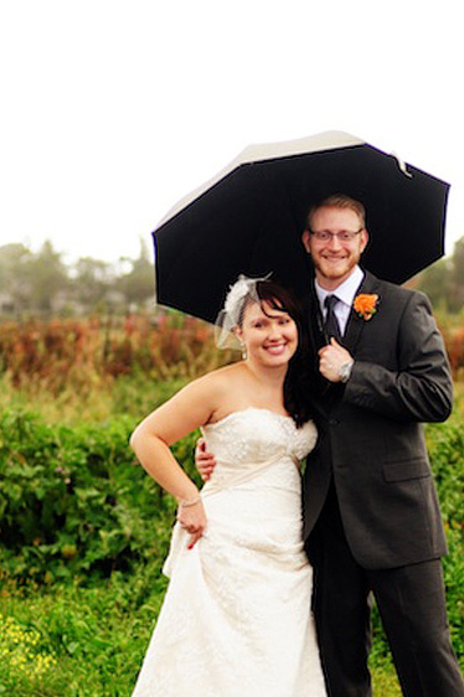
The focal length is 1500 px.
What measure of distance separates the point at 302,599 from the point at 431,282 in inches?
958

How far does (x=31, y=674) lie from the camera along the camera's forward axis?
7.93m

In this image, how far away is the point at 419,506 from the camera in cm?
558

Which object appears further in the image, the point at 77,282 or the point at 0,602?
the point at 77,282

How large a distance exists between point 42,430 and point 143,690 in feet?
17.0

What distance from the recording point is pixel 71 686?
7817 mm

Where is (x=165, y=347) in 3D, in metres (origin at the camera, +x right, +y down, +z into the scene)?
(-0.73, 0.00, 16.69)

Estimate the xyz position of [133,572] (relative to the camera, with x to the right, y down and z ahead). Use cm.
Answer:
(-66, 148, 987)

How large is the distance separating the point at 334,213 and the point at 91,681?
3.46 m

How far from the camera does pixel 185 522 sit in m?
5.55

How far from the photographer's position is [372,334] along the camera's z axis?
566 cm

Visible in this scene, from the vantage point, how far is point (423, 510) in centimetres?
558

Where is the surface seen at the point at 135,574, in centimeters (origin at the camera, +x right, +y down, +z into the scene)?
(-63, 147, 972)

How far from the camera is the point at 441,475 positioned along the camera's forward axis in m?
9.95

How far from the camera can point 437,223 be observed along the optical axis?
19.3 ft

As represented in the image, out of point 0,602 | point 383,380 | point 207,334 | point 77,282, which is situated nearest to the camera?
point 383,380

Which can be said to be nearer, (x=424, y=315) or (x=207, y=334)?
(x=424, y=315)

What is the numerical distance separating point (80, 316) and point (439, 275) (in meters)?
11.1

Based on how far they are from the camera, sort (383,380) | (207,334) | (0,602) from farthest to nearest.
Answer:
(207,334), (0,602), (383,380)

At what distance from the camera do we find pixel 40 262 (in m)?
27.2

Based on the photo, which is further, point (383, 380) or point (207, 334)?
point (207, 334)

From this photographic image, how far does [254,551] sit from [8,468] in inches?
194

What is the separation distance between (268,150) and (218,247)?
0.49m
